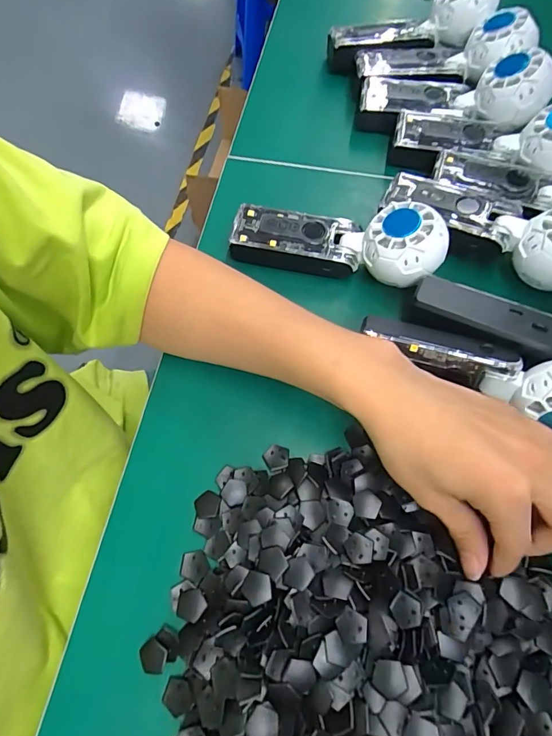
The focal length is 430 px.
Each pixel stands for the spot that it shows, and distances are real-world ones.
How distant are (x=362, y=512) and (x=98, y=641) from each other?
0.245 m

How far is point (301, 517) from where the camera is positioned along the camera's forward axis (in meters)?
0.282

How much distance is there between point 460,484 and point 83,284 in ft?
0.854

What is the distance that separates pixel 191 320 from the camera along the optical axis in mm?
299

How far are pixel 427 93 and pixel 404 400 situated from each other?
331mm

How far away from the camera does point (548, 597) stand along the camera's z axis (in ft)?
0.875

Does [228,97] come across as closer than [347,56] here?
No

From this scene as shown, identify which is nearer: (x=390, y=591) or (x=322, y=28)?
(x=390, y=591)

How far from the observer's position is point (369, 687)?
0.246 m

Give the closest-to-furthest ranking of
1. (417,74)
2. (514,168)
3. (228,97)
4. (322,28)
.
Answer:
(514,168)
(417,74)
(322,28)
(228,97)

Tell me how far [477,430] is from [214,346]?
0.571 feet

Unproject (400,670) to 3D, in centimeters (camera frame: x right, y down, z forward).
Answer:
(6.9, 17.0, 24.5)

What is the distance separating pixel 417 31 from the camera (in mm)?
462

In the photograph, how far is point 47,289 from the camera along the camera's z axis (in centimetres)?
27.3

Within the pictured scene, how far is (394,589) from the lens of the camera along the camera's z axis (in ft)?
0.859

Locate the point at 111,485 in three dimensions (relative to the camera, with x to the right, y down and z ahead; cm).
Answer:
(-16.7, 11.9, 42.5)

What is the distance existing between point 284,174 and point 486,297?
0.759 feet

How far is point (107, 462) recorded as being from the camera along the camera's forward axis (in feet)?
1.343

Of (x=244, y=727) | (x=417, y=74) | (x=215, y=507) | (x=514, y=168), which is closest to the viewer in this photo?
(x=244, y=727)

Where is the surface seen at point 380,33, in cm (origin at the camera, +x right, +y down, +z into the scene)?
(10.7, -34.6, 44.9)

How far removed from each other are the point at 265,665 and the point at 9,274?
27.4 centimetres

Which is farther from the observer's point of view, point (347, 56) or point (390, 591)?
point (347, 56)

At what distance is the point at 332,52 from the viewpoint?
18.24 inches
